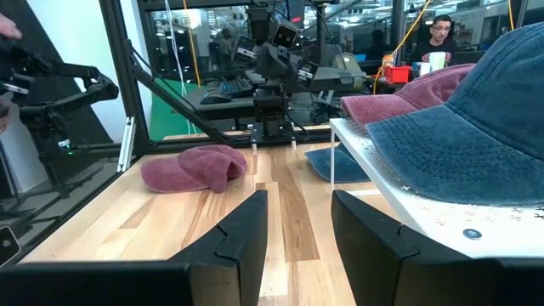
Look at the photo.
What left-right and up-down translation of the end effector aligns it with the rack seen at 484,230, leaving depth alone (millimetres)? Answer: right: 115 and down: 46
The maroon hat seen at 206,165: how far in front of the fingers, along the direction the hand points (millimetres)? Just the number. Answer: 393
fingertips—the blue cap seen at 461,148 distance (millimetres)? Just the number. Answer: 164
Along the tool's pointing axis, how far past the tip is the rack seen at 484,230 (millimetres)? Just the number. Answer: 43
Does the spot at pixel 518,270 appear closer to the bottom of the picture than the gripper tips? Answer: yes
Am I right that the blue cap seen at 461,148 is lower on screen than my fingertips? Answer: no
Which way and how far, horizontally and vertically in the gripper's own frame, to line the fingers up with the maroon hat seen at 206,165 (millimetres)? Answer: left: 147 and down: 150
